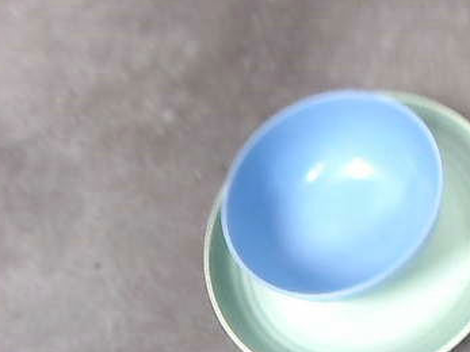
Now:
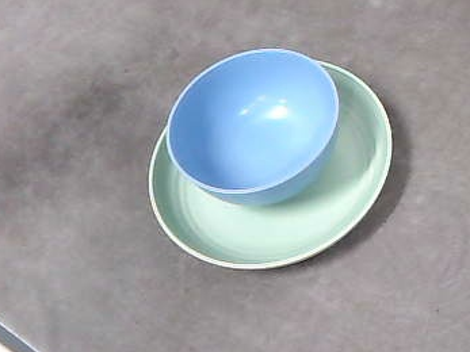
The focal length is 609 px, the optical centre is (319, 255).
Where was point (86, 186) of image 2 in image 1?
[2, 257]
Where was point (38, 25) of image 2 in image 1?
out of view
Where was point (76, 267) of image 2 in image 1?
[4, 348]
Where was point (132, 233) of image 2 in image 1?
[55, 299]
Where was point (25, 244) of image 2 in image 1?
out of view
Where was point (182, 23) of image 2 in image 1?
[74, 59]
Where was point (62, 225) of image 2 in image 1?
out of view
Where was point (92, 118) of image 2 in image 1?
out of view
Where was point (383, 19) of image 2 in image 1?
[280, 7]
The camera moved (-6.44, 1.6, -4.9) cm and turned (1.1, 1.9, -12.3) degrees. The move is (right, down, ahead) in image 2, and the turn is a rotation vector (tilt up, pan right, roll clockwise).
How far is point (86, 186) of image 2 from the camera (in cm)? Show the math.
In image 1: (2, 257)
Lens distortion: small
With the camera's turn undone = (2, 257) rotated by (-1.1, -1.9, 12.3) degrees = (-18, 198)
Shift in x = -18 − 86 = -104 px
Pixels from centre = -18 − 319 = -337 px
Depth = (focal length × move right − pixels from centre × move ahead) ÷ shift = (609 × (-6.44) − (-337) × (-4.9)) ÷ (-104) = (-3921.96 − 1651.3) ÷ (-104) = -5573.26 ÷ (-104) = 53.6 cm
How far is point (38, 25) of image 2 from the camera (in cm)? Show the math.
In image 1: out of view, so can't triangulate
Estimated depth ≈ 65.4 cm
